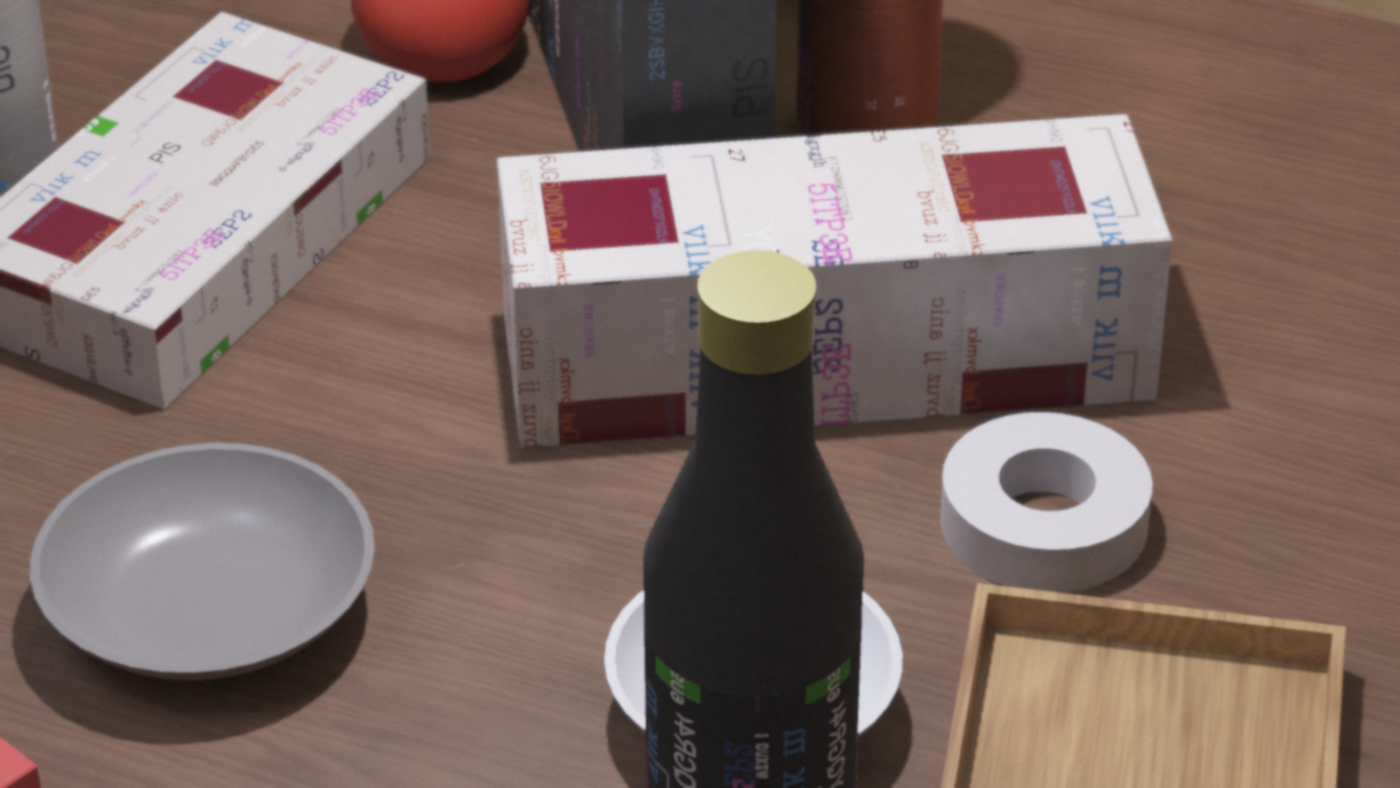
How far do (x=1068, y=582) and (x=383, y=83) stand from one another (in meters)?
0.334

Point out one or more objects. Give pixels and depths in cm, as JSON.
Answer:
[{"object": "bowl", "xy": [202, 560], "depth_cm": 119.8}]

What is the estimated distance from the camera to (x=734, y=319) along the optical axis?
929 mm

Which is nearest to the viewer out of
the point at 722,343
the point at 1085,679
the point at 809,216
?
the point at 722,343

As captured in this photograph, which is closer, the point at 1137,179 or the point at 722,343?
the point at 722,343

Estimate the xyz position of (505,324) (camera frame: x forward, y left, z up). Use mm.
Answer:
(1296, 68, 24)

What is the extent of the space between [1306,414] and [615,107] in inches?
10.27

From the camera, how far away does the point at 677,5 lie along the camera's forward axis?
1251 mm

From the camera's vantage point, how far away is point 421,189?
136.2 centimetres

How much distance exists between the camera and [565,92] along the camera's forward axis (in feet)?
4.556

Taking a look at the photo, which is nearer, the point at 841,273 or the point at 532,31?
the point at 841,273

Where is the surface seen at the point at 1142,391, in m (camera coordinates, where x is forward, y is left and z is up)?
(1.263, -0.151, 0.001)

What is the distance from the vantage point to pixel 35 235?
1.280 metres

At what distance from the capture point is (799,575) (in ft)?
3.193

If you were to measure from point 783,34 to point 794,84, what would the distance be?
0.113 feet

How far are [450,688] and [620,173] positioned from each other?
198 mm

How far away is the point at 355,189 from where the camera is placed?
52.48 inches

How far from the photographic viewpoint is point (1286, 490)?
1.231 meters
